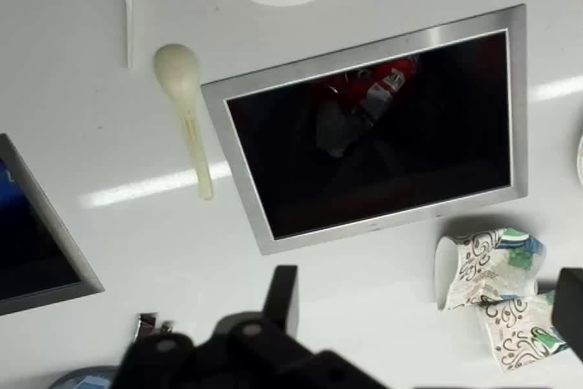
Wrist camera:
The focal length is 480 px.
Tell me how far into the scene the bin sits, measured from the camera. -> 448 mm
How long does the bin measure from end to end? -> 288 mm
Teleop here, how wide is the bin so I can set the jaws? -> 186 mm
